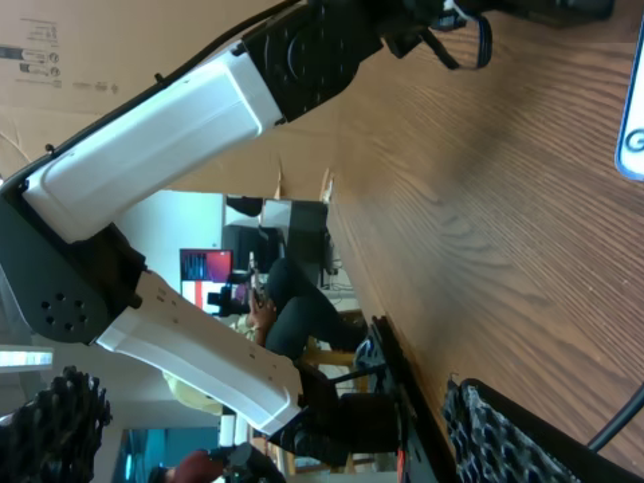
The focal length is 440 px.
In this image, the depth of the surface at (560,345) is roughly 300 mm.
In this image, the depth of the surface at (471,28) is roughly 417 mm.
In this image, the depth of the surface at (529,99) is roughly 337 mm.
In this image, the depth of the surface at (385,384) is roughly 515 mm.
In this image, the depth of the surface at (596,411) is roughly 271 mm.
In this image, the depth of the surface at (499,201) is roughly 367 mm.
